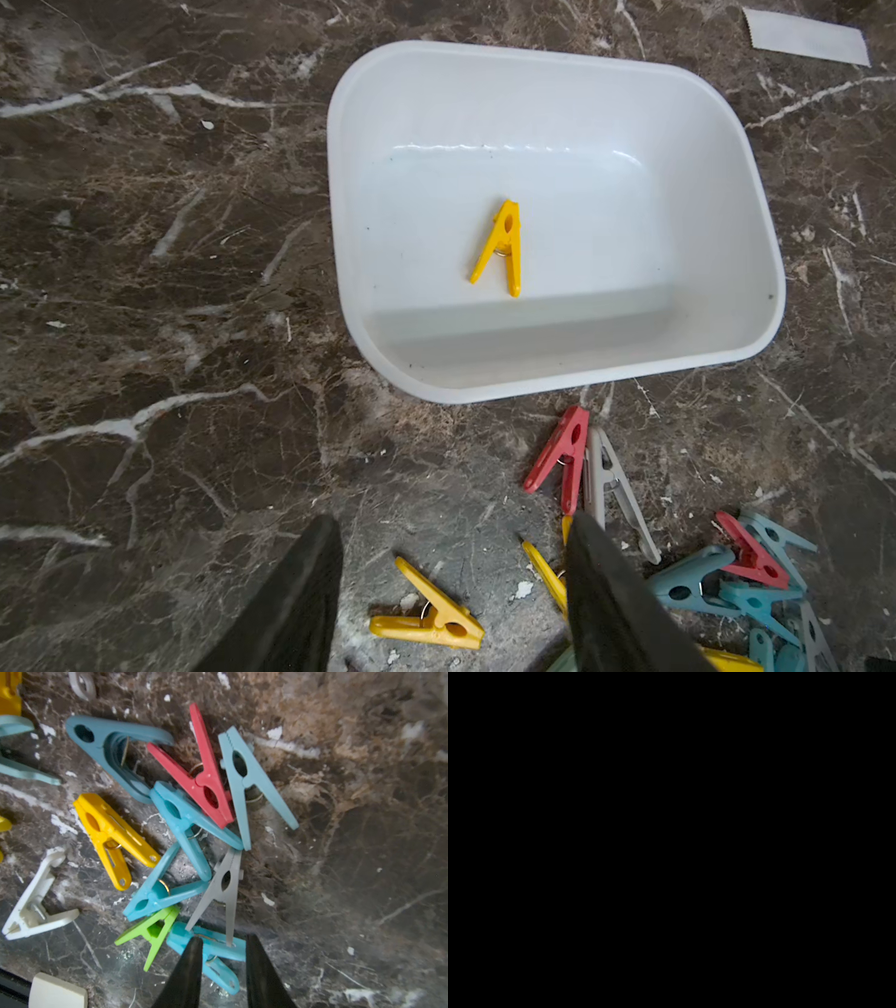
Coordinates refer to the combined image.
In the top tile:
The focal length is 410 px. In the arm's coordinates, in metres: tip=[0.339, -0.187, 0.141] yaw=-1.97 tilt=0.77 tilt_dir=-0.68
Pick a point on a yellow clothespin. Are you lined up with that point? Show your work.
Yellow clothespin: pixel (435, 619)
Going straight down, the gripper lands at: (387, 476)
Error right in the image: about 0.025 m
Error up in the image: about -0.061 m
Image right, in the arm's axes = (cos(yaw), sin(yaw)) = (cos(-1.97), sin(-1.97)) = (-0.389, -0.921)
Image up, in the arm's axes = (-sin(yaw), cos(yaw)) = (0.921, -0.389)
Move = error right * image right + error up * image up = 0.025 * (-0.389, -0.921) + (-0.061) * (0.921, -0.389) = (-0.066, 0.001) m
Target = tip + move = (0.339, -0.187) + (-0.066, 0.001) = (0.273, -0.186) m
Distance to move = sqrt((-0.066)^2 + 0.001^2) = 0.066 m
Lined up (within 0.02 m)? 0.066 >= 0.02, so no
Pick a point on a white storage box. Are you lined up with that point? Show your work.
White storage box: pixel (341, 196)
Going straight down, the gripper lands at: (387, 476)
Error right in the image: about -0.031 m
Error up in the image: about 0.112 m
Image right, in the arm's axes = (cos(yaw), sin(yaw)) = (cos(-1.97), sin(-1.97)) = (-0.389, -0.921)
Image up, in the arm's axes = (-sin(yaw), cos(yaw)) = (0.921, -0.389)
Move = error right * image right + error up * image up = -0.031 * (-0.389, -0.921) + 0.112 * (0.921, -0.389) = (0.115, -0.015) m
Target = tip + move = (0.339, -0.187) + (0.115, -0.015) = (0.454, -0.202) m
Distance to move = sqrt(0.115^2 + (-0.015)^2) = 0.116 m
Lined up (within 0.02 m)? 0.116 >= 0.02, so no
